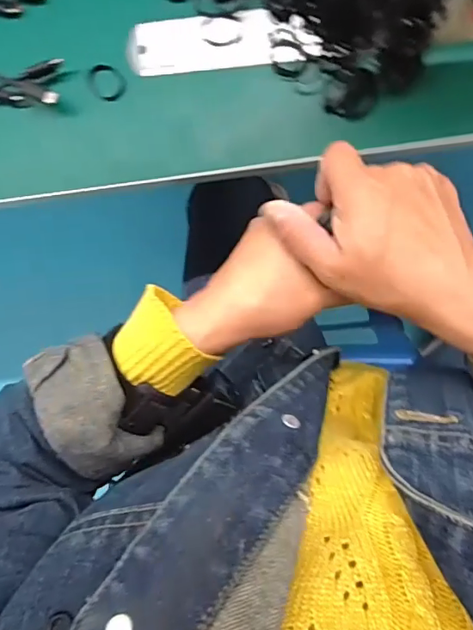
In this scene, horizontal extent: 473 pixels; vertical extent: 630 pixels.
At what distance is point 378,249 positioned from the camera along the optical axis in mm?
240

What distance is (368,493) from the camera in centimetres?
21.4

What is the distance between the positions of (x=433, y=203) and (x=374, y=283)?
2.02 inches

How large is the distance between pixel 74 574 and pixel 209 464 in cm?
6.3

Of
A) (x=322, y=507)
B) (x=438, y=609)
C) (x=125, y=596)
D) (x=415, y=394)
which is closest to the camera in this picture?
(x=125, y=596)

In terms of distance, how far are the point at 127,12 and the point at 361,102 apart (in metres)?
0.18

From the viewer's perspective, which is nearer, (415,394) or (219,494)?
(219,494)

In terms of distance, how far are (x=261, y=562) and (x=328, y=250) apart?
15.4 cm

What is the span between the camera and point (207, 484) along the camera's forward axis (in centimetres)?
18.7

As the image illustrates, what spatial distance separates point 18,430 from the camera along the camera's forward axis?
0.29 m

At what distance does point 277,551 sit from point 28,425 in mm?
183

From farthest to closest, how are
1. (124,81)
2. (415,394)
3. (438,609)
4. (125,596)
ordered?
(124,81), (415,394), (438,609), (125,596)

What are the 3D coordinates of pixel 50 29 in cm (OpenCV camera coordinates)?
(-13.9, -21.3, 35.9)

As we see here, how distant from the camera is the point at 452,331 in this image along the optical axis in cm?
24.3

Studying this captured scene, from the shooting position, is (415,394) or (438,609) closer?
(438,609)

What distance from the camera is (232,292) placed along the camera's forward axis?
0.28m

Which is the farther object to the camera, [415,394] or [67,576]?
[415,394]

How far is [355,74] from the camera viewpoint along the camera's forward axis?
0.32 meters

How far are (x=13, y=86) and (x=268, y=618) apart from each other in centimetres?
37.5

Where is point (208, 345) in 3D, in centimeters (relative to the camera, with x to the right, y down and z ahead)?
(-1.6, 1.8, 28.3)

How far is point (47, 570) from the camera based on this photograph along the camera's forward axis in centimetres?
17.9

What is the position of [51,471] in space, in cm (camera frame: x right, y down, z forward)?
(-11.2, 9.5, 29.1)

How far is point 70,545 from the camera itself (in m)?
0.19
